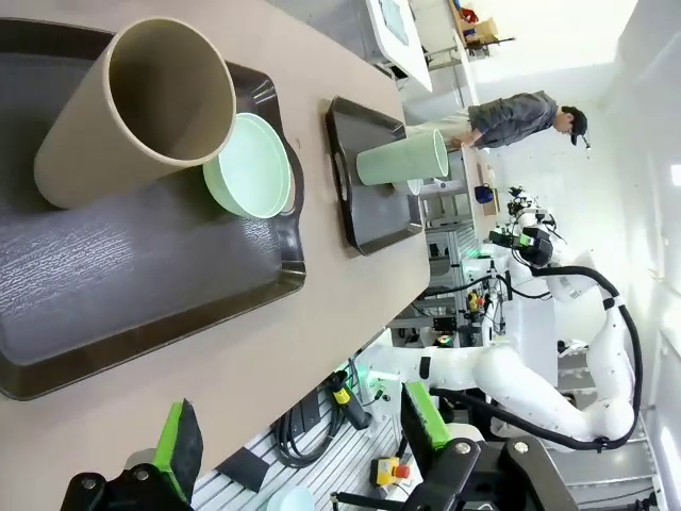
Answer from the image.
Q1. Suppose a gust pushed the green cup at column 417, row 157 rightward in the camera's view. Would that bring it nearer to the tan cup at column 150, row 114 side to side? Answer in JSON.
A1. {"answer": "no"}

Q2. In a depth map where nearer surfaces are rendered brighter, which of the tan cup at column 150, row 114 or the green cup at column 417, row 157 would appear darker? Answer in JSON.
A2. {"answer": "the green cup"}

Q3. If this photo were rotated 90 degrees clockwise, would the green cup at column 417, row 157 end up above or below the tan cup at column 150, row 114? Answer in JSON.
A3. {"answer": "below"}

